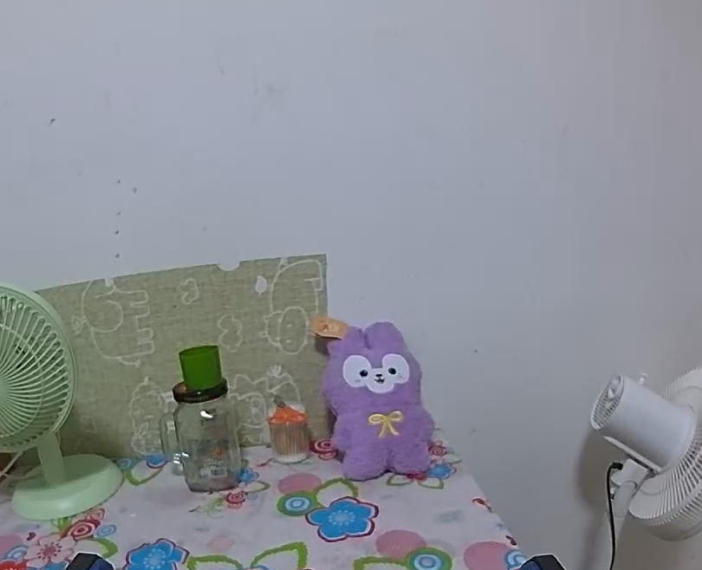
- point (x=463, y=530) depth: 53.1 centimetres.
- point (x=380, y=243) depth estimate: 78.7 centimetres.
- distance camera to the purple plush: 68.5 centimetres.
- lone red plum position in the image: Not in frame.
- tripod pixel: Not in this picture.
